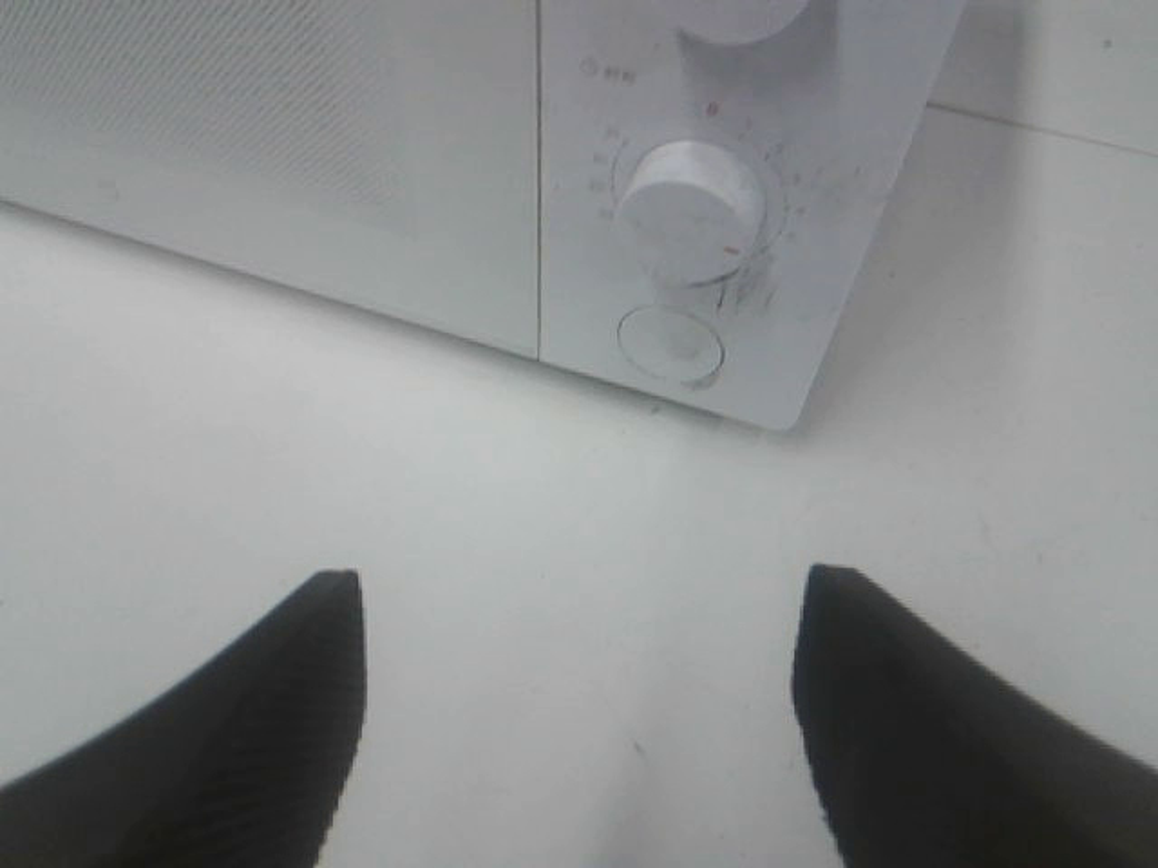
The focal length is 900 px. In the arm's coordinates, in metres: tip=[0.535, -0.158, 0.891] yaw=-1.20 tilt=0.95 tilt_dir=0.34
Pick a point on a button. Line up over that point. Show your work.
Button: pixel (670, 342)
Going straight down, the gripper lands at: (535, 826)
Offset right in the image ≈ 0.039 m
Offset up in the image ≈ 0.139 m
Image right, in the arm's axes = (cos(yaw), sin(yaw)) = (cos(-1.20), sin(-1.20)) = (0.362, -0.932)
Image up, in the arm's axes = (-sin(yaw), cos(yaw)) = (0.932, 0.362)
Move = offset right · image right + offset up · image up = 0.039 · (0.362, -0.932) + 0.139 · (0.932, 0.362) = (0.144, 0.014) m
Target = tip + move = (0.535, -0.158) + (0.144, 0.014) = (0.679, -0.144) m
Distance to move = √(0.144² + 0.014²) = 0.145 m
Lined up already (within 0.02 m)? 0.145 ≥ 0.02, so no
